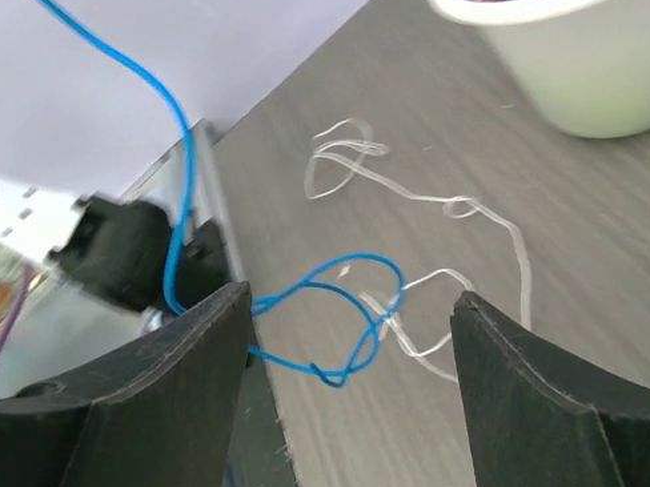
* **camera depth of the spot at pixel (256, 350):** 17.9 in
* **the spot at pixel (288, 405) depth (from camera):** 16.2 in
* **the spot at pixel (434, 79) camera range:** 18.8 in
